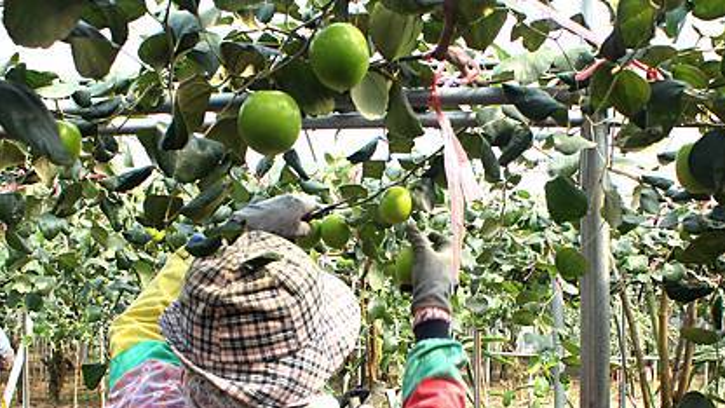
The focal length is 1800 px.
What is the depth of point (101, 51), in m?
2.104
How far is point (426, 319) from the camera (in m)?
2.903
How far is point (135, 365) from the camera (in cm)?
285.1
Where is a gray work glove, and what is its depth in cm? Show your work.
Pixel: (429, 274)
Edges: (415, 224), (440, 307)
Span in the image = sqrt((440 - 415)^2 + (307 - 224)^2) = 87 px
Real span: about 14.3 cm
Distance from the camera = focal length * real span / span in the image = 1800 * 14.3 / 87 = 295.9 cm
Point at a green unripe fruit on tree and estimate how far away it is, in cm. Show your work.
Pixel: (340, 56)
Edges: (337, 23), (342, 91)
Span in the image = sqrt((342 - 337)^2 + (91 - 23)^2) = 68 px
Real span: about 8.5 cm
Distance from the camera = focal length * real span / span in the image = 1800 * 8.5 / 68 = 225.0 cm
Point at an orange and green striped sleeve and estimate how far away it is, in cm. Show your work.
Pixel: (145, 321)
Edges: (110, 387), (183, 250)
Span in the image = sqrt((183 - 110)^2 + (387 - 250)^2) = 155 px
Real span: about 25.5 cm
Distance from the camera = focal length * real span / span in the image = 1800 * 25.5 / 155 = 296.1 cm
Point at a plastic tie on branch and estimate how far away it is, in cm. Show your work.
Pixel: (453, 175)
Edges: (438, 72), (459, 271)
Span in the image = sqrt((459 - 438)^2 + (271 - 72)^2) = 200 px
Real span: about 28.8 cm
Distance from the camera = focal length * real span / span in the image = 1800 * 28.8 / 200 = 259.2 cm
